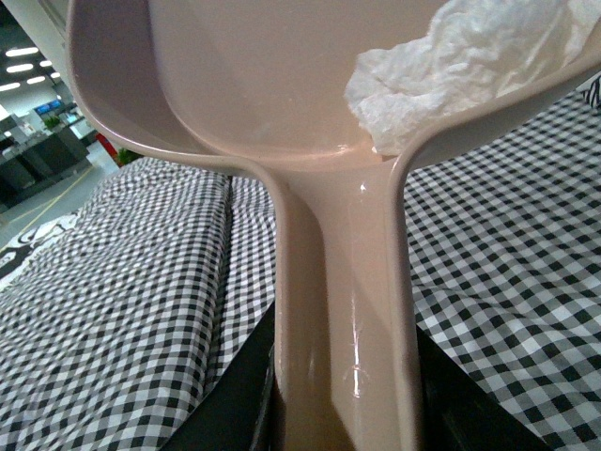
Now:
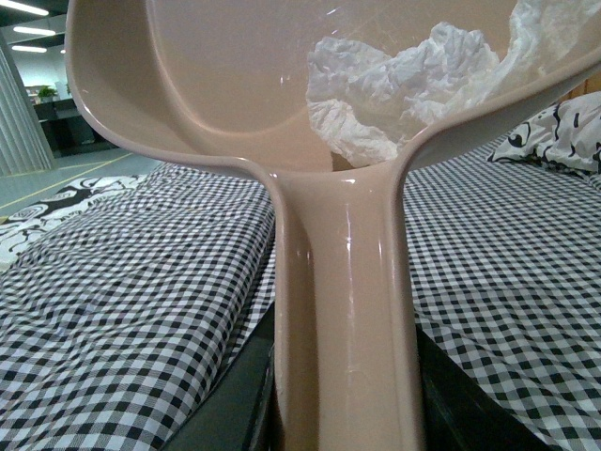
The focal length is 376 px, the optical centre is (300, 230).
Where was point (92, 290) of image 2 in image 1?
[28, 389]
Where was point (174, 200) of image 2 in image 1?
[110, 233]
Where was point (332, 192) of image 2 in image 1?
moved
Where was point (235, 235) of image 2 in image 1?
[180, 255]
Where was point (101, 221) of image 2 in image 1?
[34, 288]
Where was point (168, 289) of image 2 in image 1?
[116, 356]
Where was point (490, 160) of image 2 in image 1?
hidden
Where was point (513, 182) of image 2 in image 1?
hidden
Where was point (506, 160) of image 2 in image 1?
hidden
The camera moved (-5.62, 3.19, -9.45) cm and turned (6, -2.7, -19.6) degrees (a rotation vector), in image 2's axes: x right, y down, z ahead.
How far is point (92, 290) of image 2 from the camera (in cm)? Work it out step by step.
Match in image 1: (28, 389)
Lens distortion: small
With the camera's turn undone = (28, 389) rotated by (-6, 2.7, 19.6) degrees = (1, 330)
Parallax in x = 1 − 92 = -91 px
Pixels from centre = 1 − 300 = -299 px
Depth = (focal length × move right − pixels from centre × move ahead) ÷ parallax = (376 × (-5.62) − (-299) × (-9.45)) ÷ (-91) = (-2113.12 − 2825.55) ÷ (-91) = -4938.67 ÷ (-91) = 54.3 cm
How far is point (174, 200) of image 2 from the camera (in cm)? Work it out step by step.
Match in image 1: (110, 233)
Lens distortion: small
With the camera's turn undone = (110, 233) rotated by (-6, 2.7, 19.6) degrees = (135, 212)
Parallax in x = 135 − 174 = -39 px
Pixels from centre = 135 − 300 = -165 px
Depth = (focal length × move right − pixels from centre × move ahead) ÷ parallax = (376 × (-5.62) − (-165) × (-9.45)) ÷ (-39) = (-2113.12 − 1559.25) ÷ (-39) = -3672.37 ÷ (-39) = 94.2 cm
